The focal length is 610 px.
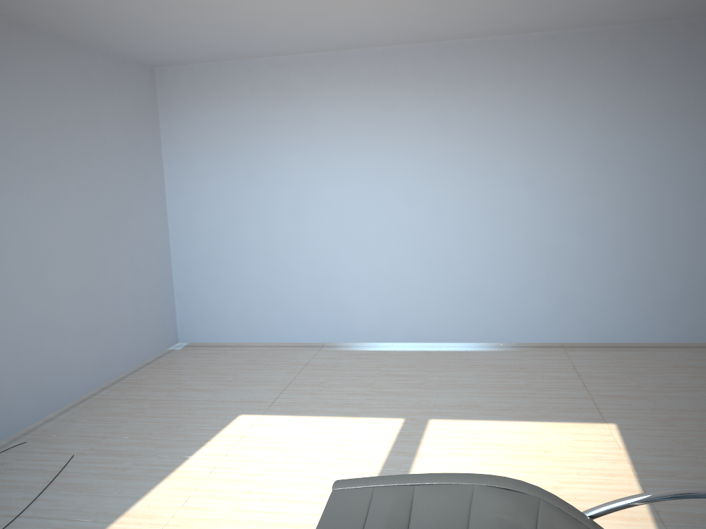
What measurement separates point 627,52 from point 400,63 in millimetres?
2024

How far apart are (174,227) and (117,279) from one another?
1112 mm

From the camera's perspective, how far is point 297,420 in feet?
14.2

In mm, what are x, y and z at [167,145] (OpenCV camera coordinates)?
(-1924, -1236, 6355)

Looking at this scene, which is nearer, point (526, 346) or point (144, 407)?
point (144, 407)

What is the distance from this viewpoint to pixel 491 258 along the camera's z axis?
5902mm

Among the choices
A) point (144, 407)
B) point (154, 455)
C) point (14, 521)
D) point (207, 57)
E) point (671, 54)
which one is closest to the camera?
point (14, 521)

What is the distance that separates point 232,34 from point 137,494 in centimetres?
364

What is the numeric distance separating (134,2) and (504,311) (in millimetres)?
4117

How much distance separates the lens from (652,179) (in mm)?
5542

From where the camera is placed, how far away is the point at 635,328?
574 cm

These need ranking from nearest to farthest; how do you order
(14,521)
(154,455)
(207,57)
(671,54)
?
1. (14,521)
2. (154,455)
3. (671,54)
4. (207,57)

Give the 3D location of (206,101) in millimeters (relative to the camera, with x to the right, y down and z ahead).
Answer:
(-1489, -1657, 6215)

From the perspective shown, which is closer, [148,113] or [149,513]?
[149,513]

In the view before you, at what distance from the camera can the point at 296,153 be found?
611cm

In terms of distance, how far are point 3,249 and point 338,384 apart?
8.83ft

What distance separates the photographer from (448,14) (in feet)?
15.8

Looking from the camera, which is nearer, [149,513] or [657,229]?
[149,513]

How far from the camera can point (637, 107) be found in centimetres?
548

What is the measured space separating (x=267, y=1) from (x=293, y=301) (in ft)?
9.94

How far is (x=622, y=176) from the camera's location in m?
5.58

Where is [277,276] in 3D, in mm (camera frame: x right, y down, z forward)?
(-781, 125, 6326)

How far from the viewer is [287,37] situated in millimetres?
5294
